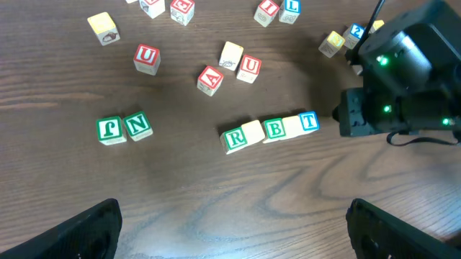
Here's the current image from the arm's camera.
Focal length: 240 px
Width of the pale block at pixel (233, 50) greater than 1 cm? Yes.
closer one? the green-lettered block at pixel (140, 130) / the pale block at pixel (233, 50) green-lettered block
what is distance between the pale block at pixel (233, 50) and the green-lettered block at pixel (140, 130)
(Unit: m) 0.190
